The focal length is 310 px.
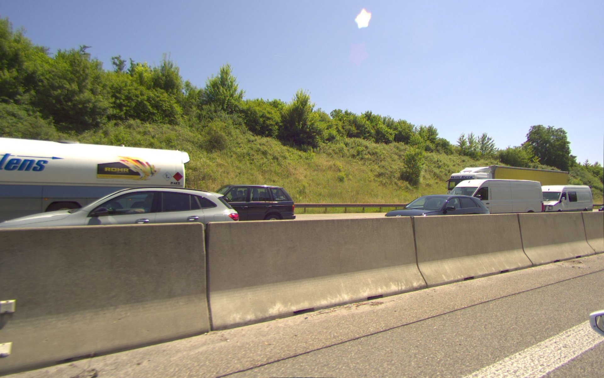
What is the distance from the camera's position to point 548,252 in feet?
24.6

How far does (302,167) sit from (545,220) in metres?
26.8

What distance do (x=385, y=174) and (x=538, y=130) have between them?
5741 cm

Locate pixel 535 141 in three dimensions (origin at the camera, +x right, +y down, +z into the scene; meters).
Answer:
(53.48, -11.06, 71.48)

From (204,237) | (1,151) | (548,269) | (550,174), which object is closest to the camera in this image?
(204,237)

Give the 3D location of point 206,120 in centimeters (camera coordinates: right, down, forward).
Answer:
(-1077, -749, 3415)

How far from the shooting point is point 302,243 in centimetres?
420

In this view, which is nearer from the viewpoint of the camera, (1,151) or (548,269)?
(548,269)

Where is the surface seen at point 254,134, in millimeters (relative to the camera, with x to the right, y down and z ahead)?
(-5874, -6481, 36702)

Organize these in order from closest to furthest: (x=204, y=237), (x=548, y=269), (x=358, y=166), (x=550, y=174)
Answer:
(x=204, y=237), (x=548, y=269), (x=550, y=174), (x=358, y=166)

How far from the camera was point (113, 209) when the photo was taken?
221 inches

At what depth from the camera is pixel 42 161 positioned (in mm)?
11157

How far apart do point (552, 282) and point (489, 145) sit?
215 feet

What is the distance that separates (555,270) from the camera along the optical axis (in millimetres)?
6146

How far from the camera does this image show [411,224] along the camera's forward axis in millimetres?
5325

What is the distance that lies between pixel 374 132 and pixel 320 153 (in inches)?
580

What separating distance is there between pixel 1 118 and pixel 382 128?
4473cm

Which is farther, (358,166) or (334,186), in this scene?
(358,166)

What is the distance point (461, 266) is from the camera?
5.77 metres

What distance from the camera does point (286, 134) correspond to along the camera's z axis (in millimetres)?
40093

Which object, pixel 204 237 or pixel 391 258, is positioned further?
pixel 391 258

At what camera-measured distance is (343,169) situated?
119 feet

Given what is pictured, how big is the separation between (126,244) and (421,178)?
140ft
